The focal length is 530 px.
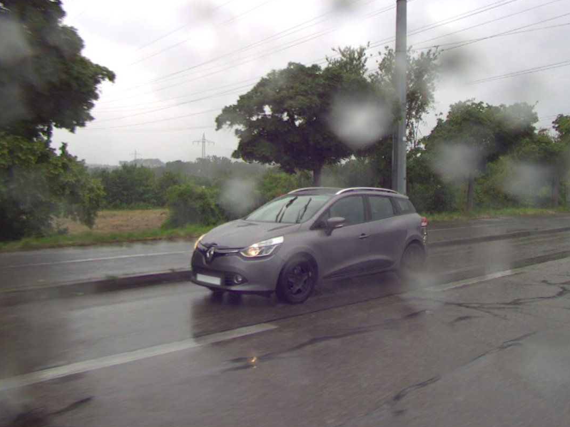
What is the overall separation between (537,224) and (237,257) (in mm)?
14791

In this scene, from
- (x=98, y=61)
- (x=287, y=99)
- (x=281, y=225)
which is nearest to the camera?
(x=281, y=225)

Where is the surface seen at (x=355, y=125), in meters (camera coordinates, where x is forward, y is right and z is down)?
(14.95, 1.99, -2.40)

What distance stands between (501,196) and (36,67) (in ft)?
109

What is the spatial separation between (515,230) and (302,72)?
8.32 metres

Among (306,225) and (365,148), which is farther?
(365,148)

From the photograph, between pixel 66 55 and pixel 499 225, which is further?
pixel 499 225

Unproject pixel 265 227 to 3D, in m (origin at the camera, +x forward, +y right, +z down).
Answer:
(7.12, -0.27, 0.18)

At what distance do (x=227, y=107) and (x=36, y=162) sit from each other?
18178 mm

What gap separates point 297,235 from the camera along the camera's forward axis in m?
6.91

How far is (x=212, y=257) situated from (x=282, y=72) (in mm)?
8594

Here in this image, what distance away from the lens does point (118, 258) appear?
912cm

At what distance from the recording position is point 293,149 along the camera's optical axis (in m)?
15.1

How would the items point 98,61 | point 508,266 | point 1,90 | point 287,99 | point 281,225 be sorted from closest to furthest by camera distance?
point 281,225 < point 1,90 < point 508,266 < point 98,61 < point 287,99

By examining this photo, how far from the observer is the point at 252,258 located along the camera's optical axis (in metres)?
6.68

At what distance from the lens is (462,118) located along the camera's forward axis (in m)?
20.6

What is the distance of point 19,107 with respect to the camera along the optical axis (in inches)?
397

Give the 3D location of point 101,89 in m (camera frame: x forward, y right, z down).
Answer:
(11.07, -3.89, -2.53)

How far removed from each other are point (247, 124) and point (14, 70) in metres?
6.73

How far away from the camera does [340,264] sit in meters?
7.32

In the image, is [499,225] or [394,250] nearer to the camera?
[394,250]

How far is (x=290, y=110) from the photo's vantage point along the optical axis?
14748 millimetres

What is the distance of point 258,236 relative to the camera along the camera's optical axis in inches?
273
